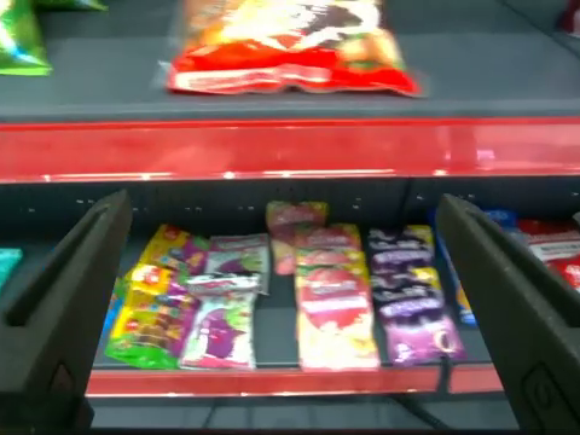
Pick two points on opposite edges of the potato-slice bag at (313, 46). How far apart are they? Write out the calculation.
True size ≈ 15.4 cm
Edge pixels: (183, 45), (399, 48)
Size in the image = √((399 − 183)² + (48 − 45)²) = 216 px
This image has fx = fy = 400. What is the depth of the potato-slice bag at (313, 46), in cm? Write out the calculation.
Distance from the camera = focal length × true size / size in the image = 400 × 15.4 / 216 = 28.5 cm
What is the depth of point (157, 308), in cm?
61.3
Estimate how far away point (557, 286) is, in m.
0.085
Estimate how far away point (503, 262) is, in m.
0.095
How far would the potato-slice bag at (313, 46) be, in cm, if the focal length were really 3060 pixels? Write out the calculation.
Distance from the camera = focal length × true size / size in the image = 3060 × 15.4 / 216 = 218.2 cm
